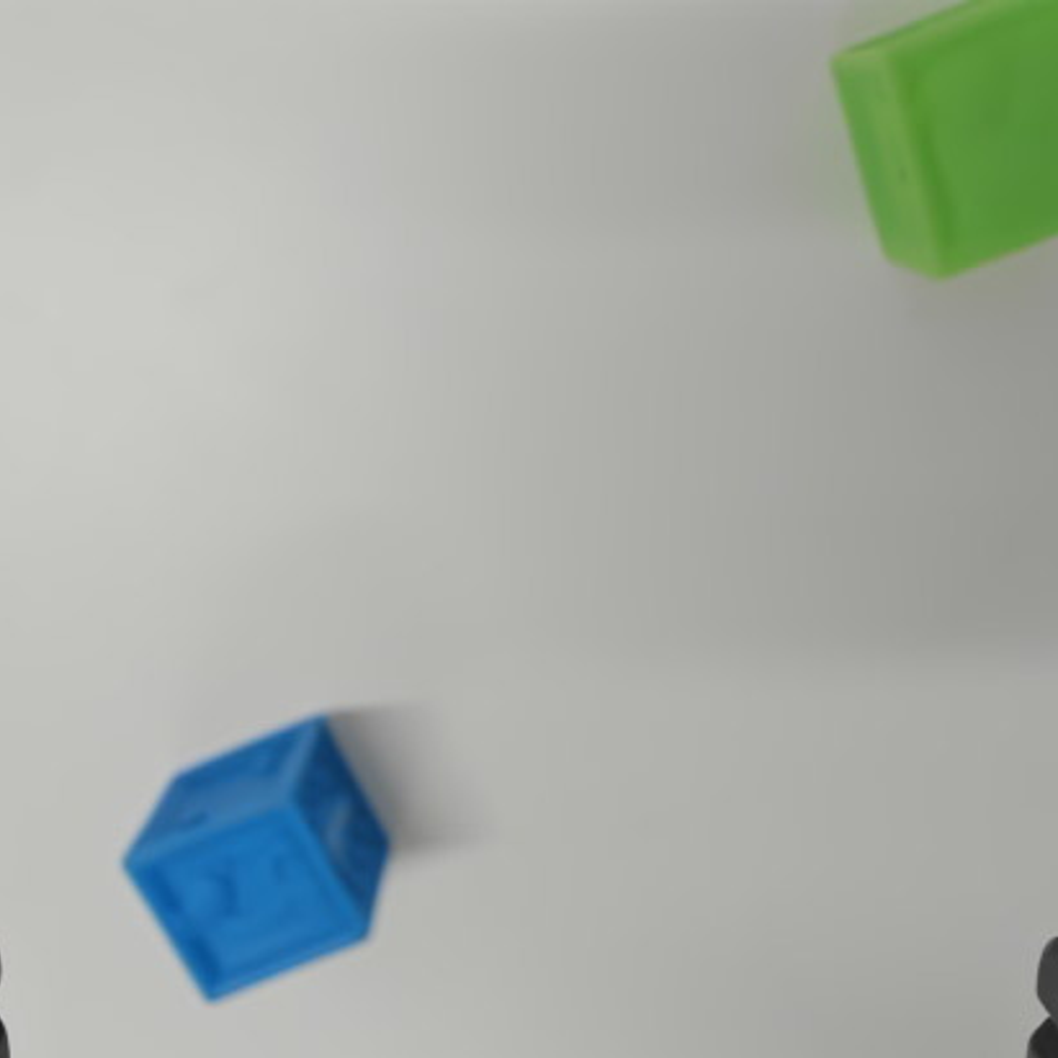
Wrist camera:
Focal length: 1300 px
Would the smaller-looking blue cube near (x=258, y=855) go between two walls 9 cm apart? Yes
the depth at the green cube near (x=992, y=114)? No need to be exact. 30 cm
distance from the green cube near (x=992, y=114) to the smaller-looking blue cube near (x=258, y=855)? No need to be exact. 27 cm
